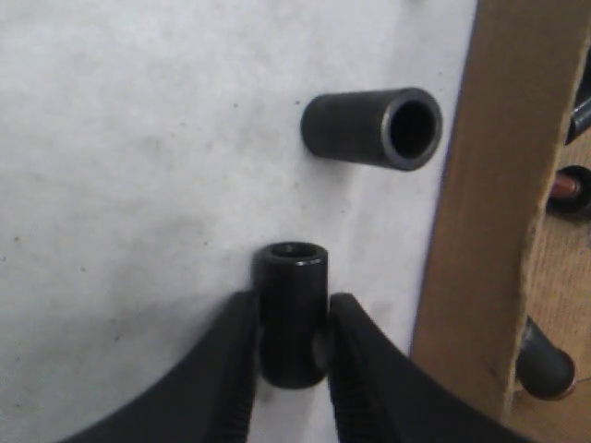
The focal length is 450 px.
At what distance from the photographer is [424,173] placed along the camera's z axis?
0.139 metres

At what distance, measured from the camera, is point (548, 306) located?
0.181 meters

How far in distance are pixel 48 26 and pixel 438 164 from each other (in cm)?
10.9

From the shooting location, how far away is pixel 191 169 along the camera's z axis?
0.344 feet

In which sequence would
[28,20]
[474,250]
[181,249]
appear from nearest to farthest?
[28,20], [181,249], [474,250]

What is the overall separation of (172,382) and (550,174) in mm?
97

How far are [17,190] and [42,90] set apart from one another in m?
0.020

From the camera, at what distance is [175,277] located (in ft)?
0.354

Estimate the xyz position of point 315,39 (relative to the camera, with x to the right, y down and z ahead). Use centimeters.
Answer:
(0.5, -4.1, 11.4)

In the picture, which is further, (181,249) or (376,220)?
(376,220)

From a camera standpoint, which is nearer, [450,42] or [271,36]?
[271,36]

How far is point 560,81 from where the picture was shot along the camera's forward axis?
4.36 inches

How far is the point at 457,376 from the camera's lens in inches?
5.21

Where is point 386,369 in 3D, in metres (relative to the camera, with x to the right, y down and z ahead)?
(0.016, 0.030, 0.081)

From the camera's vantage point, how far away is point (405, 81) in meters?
0.130

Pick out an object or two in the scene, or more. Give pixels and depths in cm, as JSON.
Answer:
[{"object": "black tubular sleeve", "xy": [293, 275], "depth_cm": 10.6}]

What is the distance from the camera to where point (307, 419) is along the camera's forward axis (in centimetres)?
13.4

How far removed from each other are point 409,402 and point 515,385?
0.130m
